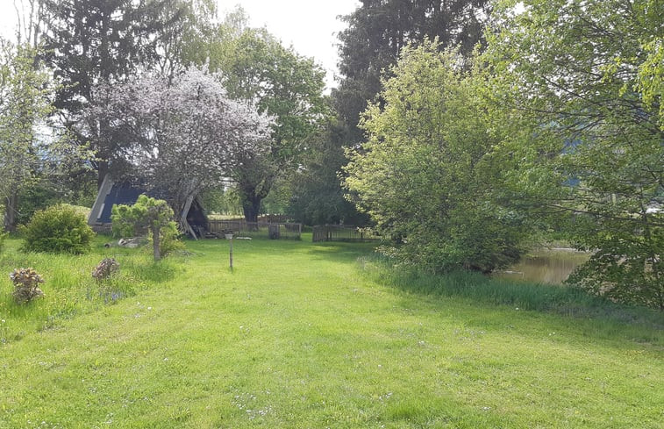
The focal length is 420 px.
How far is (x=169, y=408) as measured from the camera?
3.78 m

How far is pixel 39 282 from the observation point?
7266 millimetres

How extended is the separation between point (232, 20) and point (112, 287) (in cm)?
2945

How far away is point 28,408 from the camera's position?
12.5 feet

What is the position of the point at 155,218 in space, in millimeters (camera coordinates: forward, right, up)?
(11883, -5038, -125)

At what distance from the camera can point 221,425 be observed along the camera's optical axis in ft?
11.5

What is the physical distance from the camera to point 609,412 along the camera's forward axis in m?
3.75

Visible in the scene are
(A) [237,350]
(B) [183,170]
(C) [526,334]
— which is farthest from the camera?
(B) [183,170]

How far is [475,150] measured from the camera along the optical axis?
11.5m

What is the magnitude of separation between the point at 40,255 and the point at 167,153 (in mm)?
10412

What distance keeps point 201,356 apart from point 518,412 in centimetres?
352

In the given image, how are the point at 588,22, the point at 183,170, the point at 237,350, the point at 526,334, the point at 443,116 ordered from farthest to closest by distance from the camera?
1. the point at 183,170
2. the point at 443,116
3. the point at 588,22
4. the point at 526,334
5. the point at 237,350

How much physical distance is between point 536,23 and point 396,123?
532 cm

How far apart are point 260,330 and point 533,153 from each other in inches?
266

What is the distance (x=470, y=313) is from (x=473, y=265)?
5151 mm

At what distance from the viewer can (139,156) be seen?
2169cm

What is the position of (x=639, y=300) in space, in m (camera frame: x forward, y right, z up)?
(8.83, 6.52, -1.82)

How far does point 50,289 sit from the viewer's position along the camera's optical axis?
7.82 meters

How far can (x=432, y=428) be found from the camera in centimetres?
347

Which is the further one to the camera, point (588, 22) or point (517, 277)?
point (517, 277)

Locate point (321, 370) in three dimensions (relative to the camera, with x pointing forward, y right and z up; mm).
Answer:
(4648, -118, -1745)

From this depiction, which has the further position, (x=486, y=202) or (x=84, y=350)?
(x=486, y=202)

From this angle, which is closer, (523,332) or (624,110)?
(523,332)
